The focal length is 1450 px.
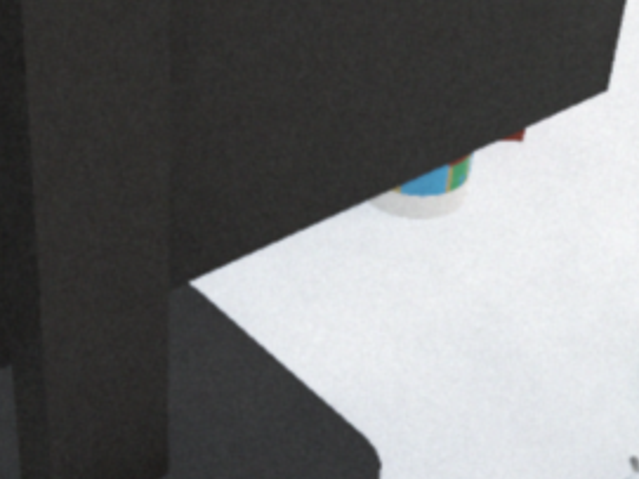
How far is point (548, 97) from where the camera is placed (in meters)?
0.693

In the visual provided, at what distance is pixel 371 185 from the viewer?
25.05 inches

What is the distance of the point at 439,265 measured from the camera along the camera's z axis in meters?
0.738

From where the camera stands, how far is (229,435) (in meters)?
0.620

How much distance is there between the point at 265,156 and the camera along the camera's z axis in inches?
22.81

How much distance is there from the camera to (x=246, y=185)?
581 mm
